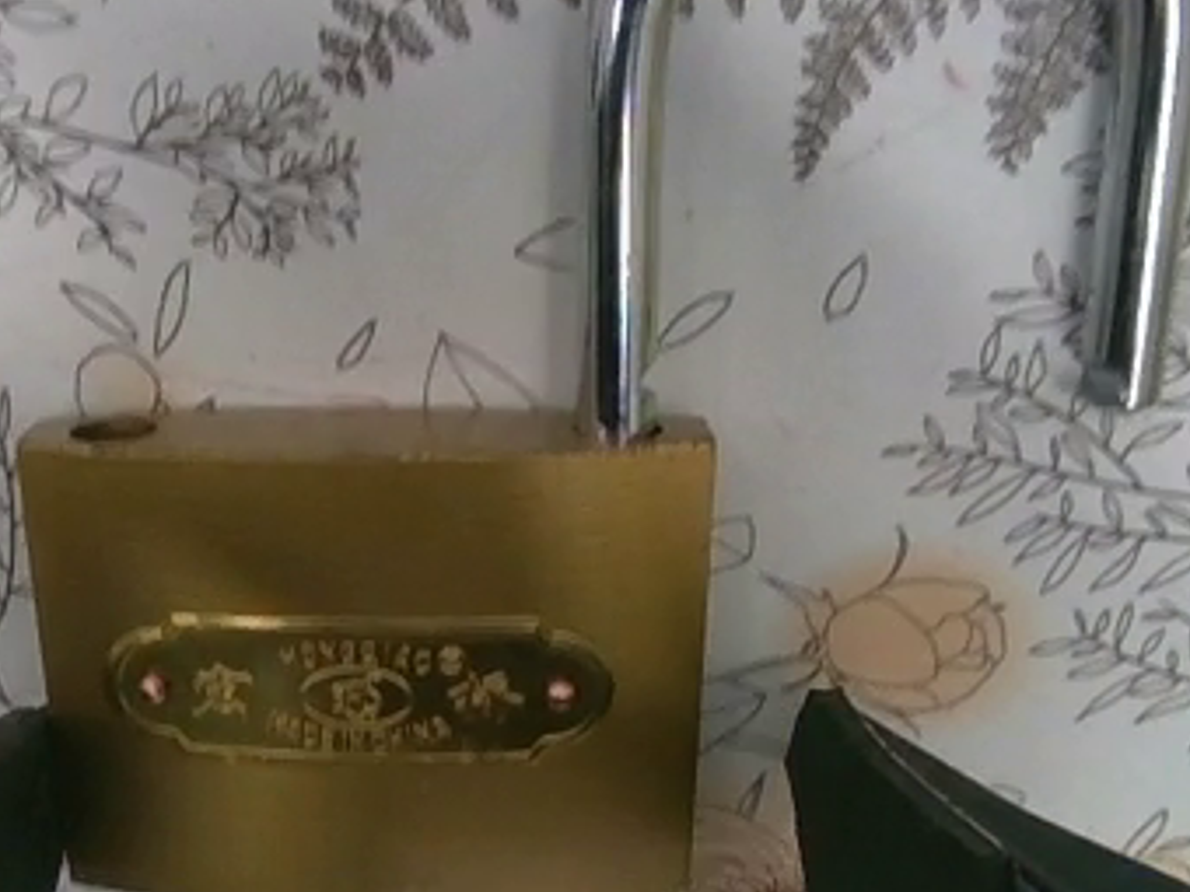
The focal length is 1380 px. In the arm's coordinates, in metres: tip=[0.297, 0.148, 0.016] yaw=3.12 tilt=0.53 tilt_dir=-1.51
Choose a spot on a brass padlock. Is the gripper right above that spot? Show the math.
Brass padlock: pixel (369, 655)
Going straight down, the gripper lands at: (432, 734)
Error right in the image ≈ -0.005 m
Error up in the image ≈ 0.015 m
Image right, in the arm's axes = (cos(yaw), sin(yaw)) = (cos(3.12), sin(3.12)) = (-1.000, 0.022)
Image up, in the arm's axes = (-sin(yaw), cos(yaw)) = (-0.022, -1.000)
Move = error right × image right + error up × image up = -0.005 × (-1.000, 0.022) + 0.015 × (-0.022, -1.000) = (0.005, -0.015) m
Target = tip + move = (0.297, 0.148) + (0.005, -0.015) = (0.302, 0.133) m
Length of the move = √(0.005² + (-0.015)²) = 0.016 m
Lined up (within 0.02 m)? 0.016 < 0.02, so yes
